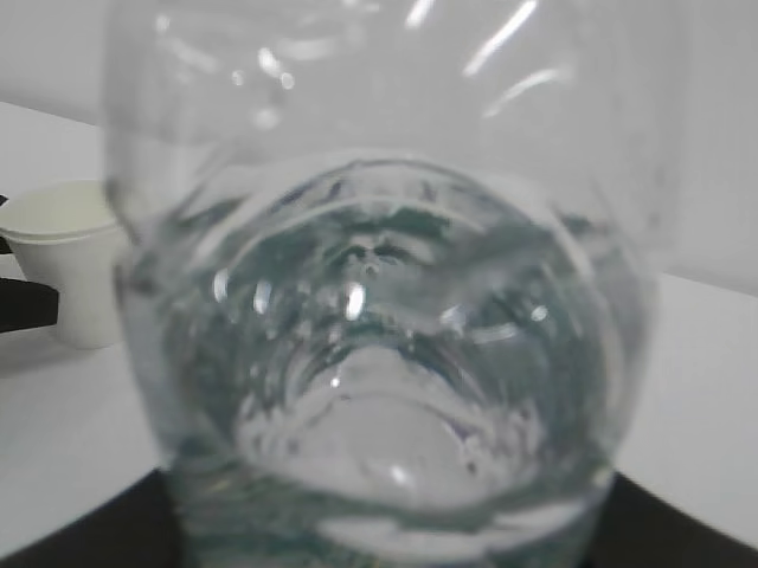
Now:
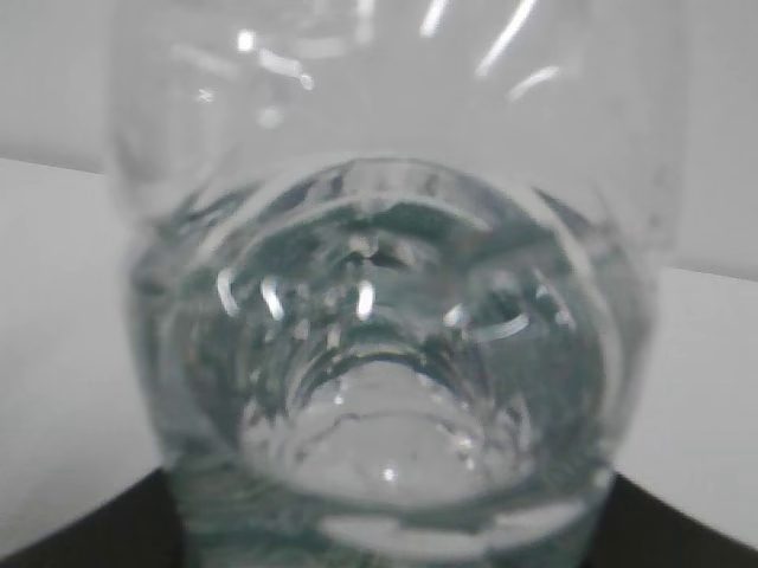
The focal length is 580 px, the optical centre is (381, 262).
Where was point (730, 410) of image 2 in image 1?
out of view
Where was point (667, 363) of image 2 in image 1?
out of view
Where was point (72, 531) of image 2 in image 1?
on the gripper
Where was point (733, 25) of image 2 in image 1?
out of view
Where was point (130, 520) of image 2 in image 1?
on the gripper
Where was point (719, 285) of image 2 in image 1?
out of view
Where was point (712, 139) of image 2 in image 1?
out of view
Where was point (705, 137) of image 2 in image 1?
out of view
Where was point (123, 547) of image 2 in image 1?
on the gripper
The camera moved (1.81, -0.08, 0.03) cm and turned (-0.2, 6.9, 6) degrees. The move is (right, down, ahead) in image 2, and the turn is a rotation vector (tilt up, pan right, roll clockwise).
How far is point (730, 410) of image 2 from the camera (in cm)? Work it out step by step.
Match in image 1: out of view, so can't triangulate
Depth ≈ 34.1 cm
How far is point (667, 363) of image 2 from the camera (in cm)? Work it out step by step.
Match in image 1: out of view, so can't triangulate
Depth ≈ 37.5 cm
